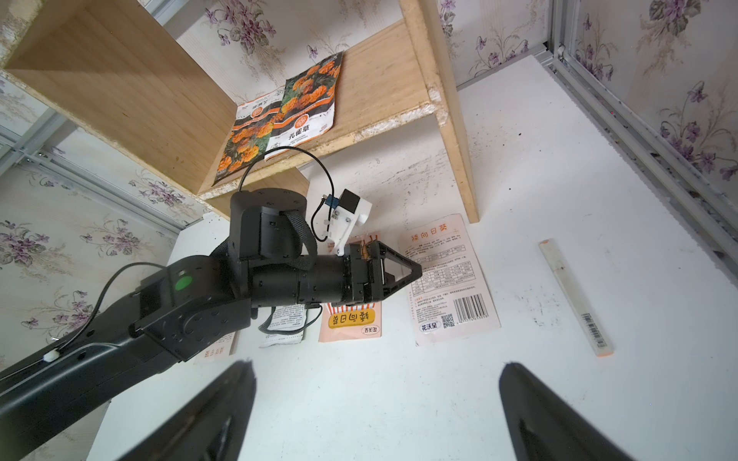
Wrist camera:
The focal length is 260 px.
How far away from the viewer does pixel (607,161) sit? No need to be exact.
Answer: The depth is 35 cm.
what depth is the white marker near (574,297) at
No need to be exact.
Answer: It's 30 cm away.
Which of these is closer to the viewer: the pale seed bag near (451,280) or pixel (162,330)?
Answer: That's pixel (162,330).
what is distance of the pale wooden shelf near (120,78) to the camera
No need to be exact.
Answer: Close to 34 cm.
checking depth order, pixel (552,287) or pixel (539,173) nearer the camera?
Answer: Pixel (552,287) is nearer the lens.
